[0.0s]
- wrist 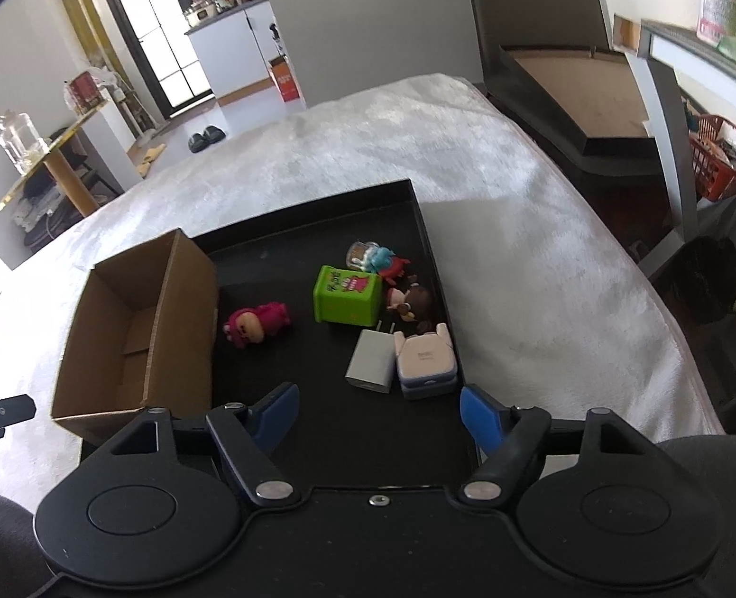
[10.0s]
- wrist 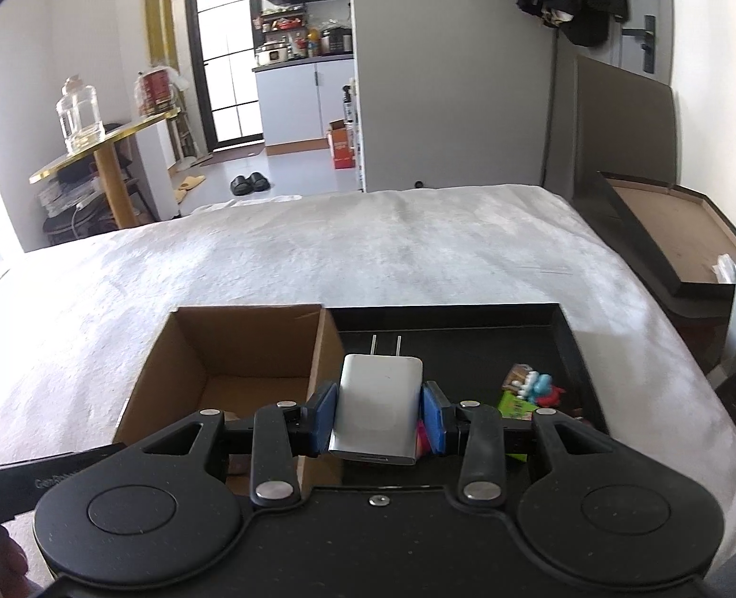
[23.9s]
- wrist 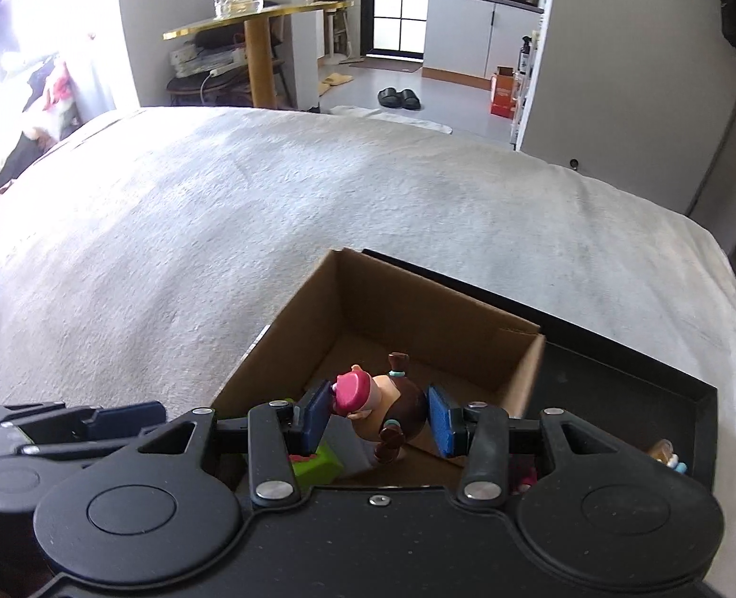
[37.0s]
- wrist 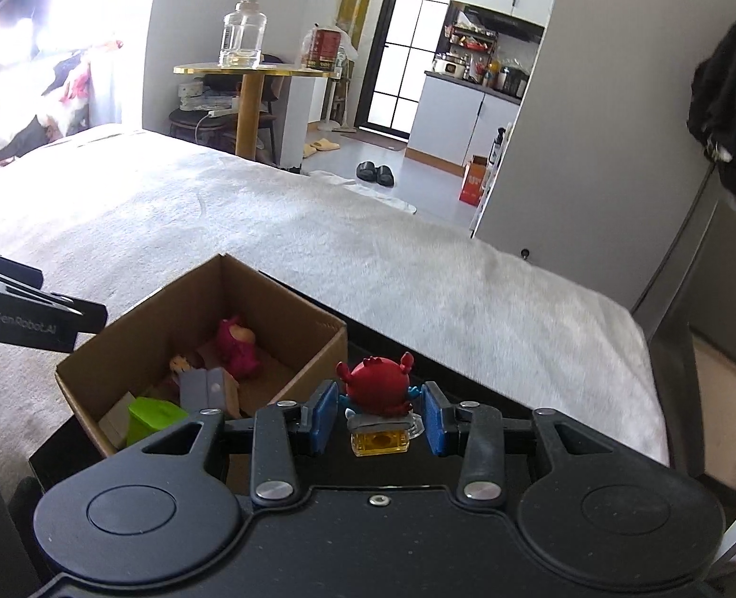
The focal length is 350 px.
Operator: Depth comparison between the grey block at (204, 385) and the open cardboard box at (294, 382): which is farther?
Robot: The grey block
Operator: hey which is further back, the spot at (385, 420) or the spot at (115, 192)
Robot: The spot at (115, 192)
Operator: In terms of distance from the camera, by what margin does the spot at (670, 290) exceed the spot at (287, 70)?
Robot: 33.1cm
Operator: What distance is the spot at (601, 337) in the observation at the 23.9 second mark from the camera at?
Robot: 27.0cm
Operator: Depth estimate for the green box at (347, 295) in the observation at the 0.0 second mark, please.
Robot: 29.1cm
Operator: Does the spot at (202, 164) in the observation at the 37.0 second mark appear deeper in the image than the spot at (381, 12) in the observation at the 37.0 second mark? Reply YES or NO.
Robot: NO
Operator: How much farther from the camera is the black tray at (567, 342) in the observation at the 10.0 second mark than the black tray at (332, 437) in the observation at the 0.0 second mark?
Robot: 6.3cm
